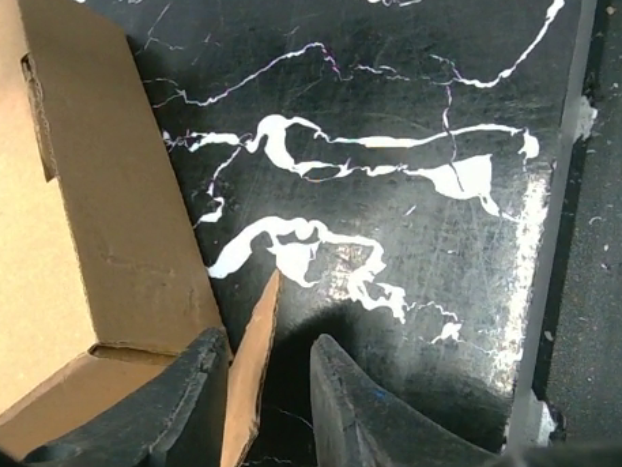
Input: Is the surface at x=419, y=206 nearer the camera than the surface at x=298, y=68, or is it the reverse?
Output: the surface at x=419, y=206
Input: How far away from the viewer does the surface at x=444, y=132 sit?
Output: about 0.187 meters
Input: how far away is the surface at x=72, y=120 from the camera in this shot
Output: about 0.207 meters
Input: Estimate how far from the lens the surface at x=264, y=391 is.
Output: about 0.196 meters
Input: What's the depth to the surface at x=380, y=391?
Output: about 0.102 meters
